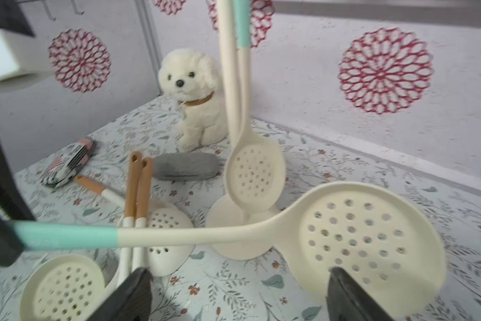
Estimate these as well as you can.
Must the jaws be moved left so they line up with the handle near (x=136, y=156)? yes
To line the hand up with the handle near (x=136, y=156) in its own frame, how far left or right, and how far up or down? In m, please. 0.203 to the left; 0.135 down
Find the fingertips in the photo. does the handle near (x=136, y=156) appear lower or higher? higher
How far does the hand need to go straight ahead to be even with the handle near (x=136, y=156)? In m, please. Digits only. 0.344
